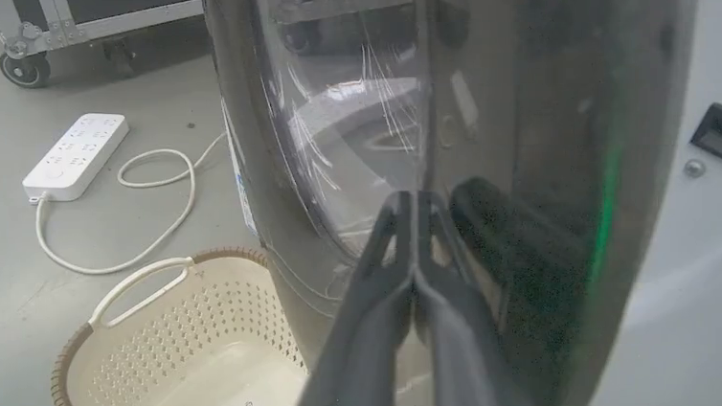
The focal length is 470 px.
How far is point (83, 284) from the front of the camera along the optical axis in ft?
2.396

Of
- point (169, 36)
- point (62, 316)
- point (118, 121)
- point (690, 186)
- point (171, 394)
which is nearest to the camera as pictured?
point (690, 186)

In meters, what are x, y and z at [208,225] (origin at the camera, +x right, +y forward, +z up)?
(-0.259, 0.825, -0.038)

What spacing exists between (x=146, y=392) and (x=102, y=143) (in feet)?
1.836

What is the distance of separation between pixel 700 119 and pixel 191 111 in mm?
1067

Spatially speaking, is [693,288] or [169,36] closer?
[693,288]

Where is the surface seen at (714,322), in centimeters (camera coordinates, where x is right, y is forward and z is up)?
(17.0, 21.1, -5.8)

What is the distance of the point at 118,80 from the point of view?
1201 mm

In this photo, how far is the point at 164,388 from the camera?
60.0 cm

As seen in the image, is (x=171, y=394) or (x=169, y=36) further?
(x=169, y=36)

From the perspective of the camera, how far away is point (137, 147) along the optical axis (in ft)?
3.250

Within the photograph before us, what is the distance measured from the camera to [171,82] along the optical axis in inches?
47.30

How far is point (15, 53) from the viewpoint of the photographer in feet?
3.200

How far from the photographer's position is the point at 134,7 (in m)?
1.069

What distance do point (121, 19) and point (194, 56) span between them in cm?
26.1

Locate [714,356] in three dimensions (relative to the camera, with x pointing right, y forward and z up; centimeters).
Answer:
(17.6, 21.9, -7.7)

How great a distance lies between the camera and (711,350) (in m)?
0.219

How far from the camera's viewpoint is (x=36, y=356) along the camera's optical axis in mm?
645

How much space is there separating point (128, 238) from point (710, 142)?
2.670 ft

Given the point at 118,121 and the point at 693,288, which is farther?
the point at 118,121

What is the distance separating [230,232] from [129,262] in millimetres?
155

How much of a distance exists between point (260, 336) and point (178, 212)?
0.326 m

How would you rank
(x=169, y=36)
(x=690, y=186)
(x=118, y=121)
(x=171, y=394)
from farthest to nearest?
(x=169, y=36)
(x=118, y=121)
(x=171, y=394)
(x=690, y=186)
